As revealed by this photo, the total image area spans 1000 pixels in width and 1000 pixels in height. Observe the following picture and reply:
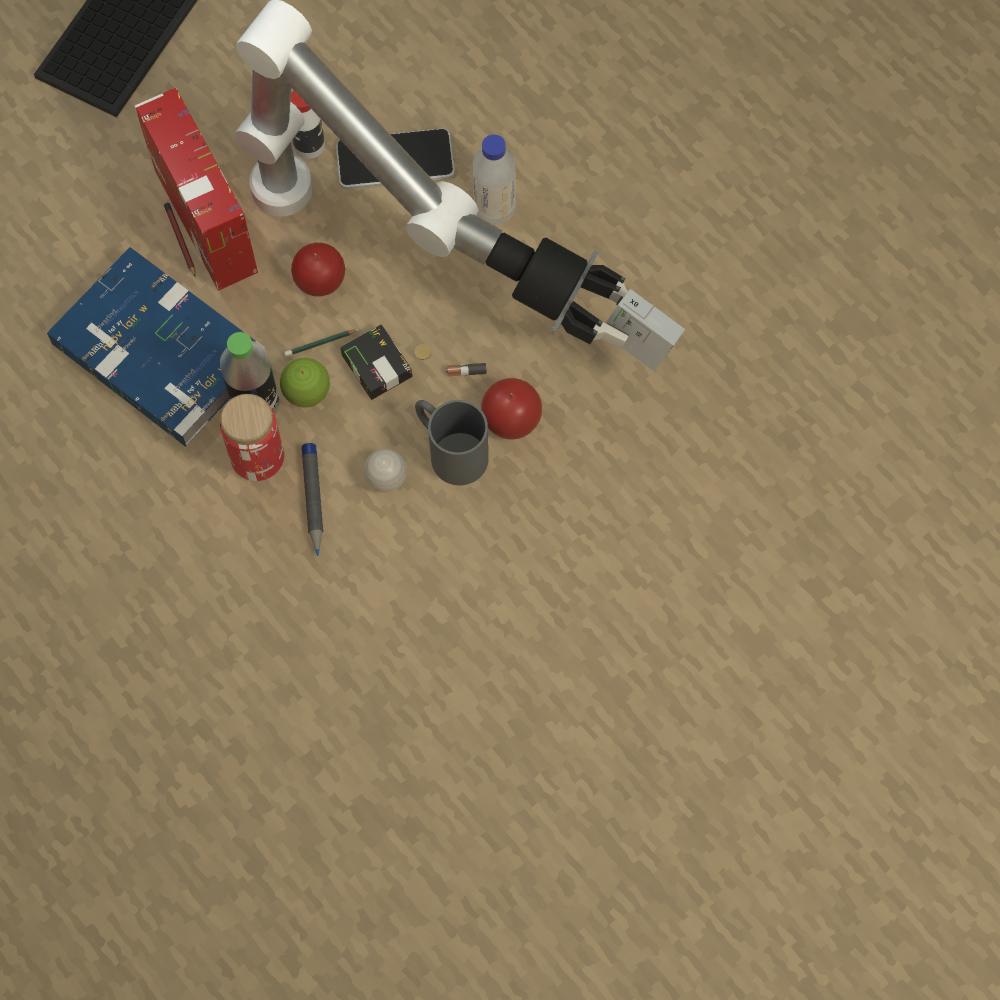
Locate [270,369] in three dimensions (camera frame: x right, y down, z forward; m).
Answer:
(-0.282, -0.161, 2.665)

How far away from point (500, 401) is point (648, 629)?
1.104 ft

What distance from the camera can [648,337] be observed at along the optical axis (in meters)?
2.590

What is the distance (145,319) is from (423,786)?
704 mm

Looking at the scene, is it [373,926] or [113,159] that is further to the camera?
[113,159]

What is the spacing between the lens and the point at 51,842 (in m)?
2.563

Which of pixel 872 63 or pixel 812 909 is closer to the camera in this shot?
pixel 812 909

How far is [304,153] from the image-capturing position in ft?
9.459

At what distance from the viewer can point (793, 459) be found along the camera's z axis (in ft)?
8.971

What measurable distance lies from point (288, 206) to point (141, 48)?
326 millimetres

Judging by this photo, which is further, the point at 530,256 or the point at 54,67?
the point at 54,67

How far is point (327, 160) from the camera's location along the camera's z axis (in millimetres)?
2894

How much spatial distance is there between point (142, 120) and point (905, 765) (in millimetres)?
1238

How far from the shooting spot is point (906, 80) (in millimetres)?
2934

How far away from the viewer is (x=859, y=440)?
2743mm

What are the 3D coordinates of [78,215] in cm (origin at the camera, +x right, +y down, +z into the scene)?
(-55.8, -37.7, 286.6)

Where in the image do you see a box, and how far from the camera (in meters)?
(376,362), 2.758 meters

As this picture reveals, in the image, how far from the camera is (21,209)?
2.870 m
